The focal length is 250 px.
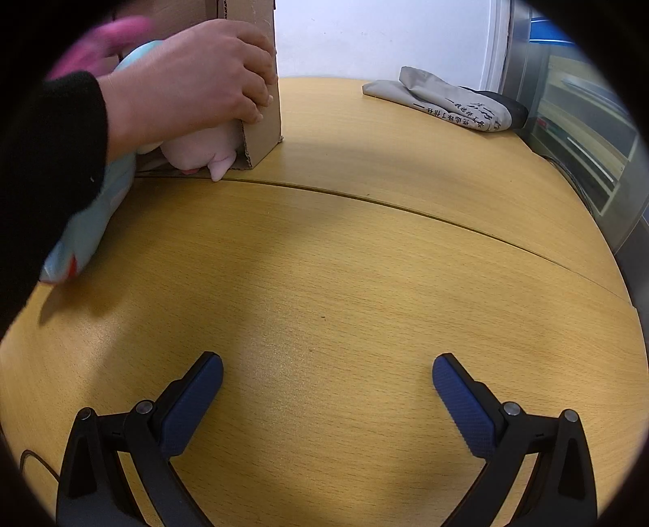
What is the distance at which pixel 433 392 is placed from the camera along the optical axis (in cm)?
10.7

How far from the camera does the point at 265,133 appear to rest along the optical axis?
22.9 centimetres

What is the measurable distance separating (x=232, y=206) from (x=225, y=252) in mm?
54

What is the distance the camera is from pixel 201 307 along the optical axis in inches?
5.33

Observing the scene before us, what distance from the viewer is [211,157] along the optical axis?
19.8cm

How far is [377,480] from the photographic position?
3.28 inches

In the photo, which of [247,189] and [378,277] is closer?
[378,277]

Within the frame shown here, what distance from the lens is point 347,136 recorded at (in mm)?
279

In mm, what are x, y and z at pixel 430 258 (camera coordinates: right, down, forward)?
(70, -15, 158)

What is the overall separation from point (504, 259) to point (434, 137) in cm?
23.8

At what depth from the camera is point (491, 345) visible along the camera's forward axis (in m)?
0.120

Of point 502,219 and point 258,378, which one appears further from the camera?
point 502,219

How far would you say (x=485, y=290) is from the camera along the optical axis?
0.143 meters

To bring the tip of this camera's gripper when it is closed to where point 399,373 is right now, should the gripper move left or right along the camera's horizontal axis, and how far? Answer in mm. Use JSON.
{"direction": "right", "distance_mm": 35}

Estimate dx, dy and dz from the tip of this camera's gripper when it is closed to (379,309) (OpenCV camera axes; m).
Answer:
(0.028, -0.021, 0.007)

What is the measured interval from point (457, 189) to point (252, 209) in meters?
0.194

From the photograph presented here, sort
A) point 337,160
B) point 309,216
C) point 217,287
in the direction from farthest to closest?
point 337,160, point 309,216, point 217,287

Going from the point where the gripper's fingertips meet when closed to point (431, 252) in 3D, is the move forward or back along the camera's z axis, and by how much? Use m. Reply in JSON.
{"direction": "forward", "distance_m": 0.032}

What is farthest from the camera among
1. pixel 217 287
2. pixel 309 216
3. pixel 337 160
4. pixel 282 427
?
pixel 337 160

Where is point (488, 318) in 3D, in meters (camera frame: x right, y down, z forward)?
(0.100, 0.024, 0.130)

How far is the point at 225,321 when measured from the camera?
13.1 centimetres

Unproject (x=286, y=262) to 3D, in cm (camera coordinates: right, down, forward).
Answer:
(-2.5, -1.1, 15.5)

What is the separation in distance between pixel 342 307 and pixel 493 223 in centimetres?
16.3

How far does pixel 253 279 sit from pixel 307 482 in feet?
0.380

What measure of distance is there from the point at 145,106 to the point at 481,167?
13.79 inches

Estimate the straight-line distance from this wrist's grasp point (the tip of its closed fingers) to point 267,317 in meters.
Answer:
0.037
